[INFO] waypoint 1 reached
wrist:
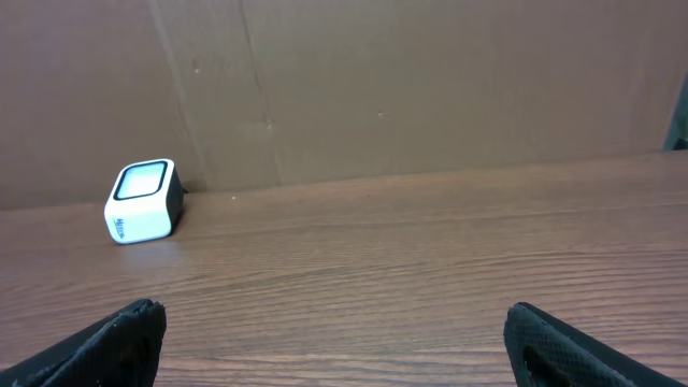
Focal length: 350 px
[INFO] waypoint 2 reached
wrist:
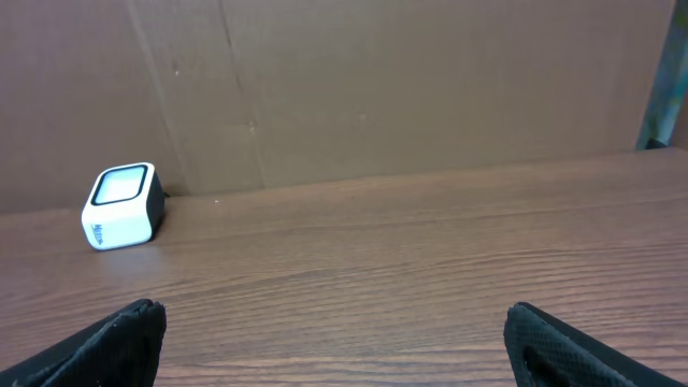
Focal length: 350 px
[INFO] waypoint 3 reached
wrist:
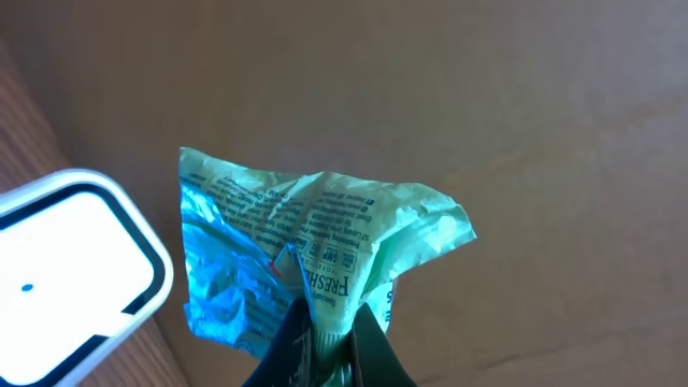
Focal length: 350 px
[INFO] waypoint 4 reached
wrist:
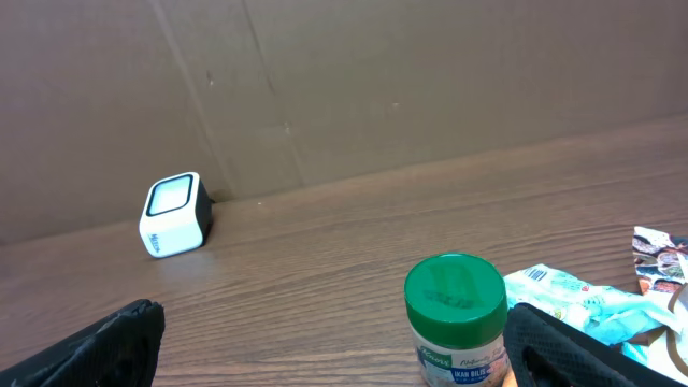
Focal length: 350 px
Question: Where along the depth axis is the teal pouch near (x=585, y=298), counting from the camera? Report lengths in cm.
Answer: 23.9

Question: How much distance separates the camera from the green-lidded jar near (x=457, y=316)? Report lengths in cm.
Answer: 20.8

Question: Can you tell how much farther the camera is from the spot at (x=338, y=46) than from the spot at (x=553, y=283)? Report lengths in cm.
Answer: 26.9

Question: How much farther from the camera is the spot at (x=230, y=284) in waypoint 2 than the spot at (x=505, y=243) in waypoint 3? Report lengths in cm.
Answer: 17.8

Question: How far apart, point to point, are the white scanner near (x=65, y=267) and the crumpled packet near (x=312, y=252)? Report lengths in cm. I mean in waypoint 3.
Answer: 14.8

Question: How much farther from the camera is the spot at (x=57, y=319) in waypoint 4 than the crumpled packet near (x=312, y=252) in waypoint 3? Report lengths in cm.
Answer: 37.8

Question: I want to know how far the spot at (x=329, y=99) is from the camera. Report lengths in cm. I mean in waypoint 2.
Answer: 59.1

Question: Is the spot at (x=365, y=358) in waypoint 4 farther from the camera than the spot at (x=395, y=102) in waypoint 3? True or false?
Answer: true

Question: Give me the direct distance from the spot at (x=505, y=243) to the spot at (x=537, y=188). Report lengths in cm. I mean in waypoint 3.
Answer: 4.1

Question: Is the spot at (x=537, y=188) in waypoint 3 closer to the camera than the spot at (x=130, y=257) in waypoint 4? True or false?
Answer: true

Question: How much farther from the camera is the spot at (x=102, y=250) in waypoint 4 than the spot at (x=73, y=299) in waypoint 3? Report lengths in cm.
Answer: 46.5

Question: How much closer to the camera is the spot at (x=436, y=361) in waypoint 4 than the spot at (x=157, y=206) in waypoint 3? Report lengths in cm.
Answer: 5.4

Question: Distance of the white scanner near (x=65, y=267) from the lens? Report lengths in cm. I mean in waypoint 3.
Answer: 16.5

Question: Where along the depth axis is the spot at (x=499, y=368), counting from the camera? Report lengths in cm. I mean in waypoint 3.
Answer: 24.8

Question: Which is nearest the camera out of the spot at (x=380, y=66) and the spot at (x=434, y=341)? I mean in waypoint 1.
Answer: spot at (x=434, y=341)

